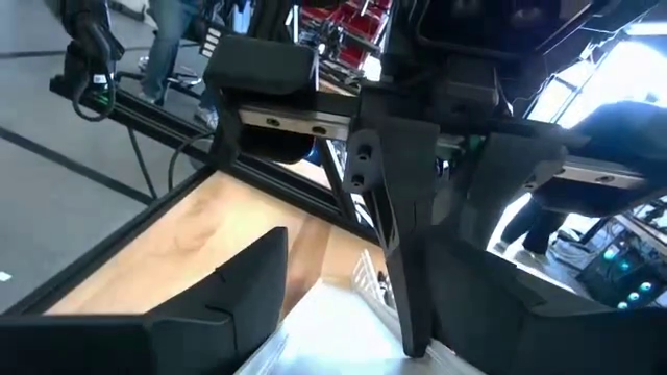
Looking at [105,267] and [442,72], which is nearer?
[442,72]

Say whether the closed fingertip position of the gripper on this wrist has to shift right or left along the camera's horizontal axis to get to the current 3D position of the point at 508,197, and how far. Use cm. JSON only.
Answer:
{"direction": "right", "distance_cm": 4.7}

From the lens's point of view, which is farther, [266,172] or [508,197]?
[266,172]

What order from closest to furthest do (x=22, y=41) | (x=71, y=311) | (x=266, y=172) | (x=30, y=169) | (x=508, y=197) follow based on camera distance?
(x=508, y=197) → (x=71, y=311) → (x=266, y=172) → (x=30, y=169) → (x=22, y=41)

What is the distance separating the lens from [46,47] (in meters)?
2.28

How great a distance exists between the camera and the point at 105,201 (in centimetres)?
143.1

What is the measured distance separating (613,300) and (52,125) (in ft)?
11.86

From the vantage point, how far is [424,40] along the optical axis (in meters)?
0.11

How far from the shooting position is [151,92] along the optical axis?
2.27 m

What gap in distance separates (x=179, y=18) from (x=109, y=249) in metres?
2.18

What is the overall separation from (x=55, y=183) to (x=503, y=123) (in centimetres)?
174.8

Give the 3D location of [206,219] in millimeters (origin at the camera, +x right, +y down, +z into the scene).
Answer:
(-154, 39, 414)

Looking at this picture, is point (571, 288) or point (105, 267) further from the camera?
point (571, 288)

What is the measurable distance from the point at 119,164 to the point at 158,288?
1.64 metres

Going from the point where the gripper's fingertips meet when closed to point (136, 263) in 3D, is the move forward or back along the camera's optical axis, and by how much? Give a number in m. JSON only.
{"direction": "forward", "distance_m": 0.209}

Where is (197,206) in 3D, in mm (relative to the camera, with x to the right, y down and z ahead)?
(-170, 24, 425)

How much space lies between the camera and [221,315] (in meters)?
0.06

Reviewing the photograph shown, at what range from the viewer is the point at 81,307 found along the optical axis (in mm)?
264

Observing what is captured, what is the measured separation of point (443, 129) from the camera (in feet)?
0.40

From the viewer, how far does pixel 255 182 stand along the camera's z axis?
0.52m

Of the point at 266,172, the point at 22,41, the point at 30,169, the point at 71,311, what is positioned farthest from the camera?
the point at 22,41

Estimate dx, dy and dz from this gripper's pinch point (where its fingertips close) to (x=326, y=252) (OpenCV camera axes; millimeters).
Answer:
(-18, 70, 351)

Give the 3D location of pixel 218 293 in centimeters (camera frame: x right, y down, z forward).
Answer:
(-2.1, 2.0, 6.3)

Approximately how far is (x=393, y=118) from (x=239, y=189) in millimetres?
417

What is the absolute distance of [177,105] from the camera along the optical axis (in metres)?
2.44

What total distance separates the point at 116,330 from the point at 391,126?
99mm

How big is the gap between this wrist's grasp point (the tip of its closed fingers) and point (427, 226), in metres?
0.02
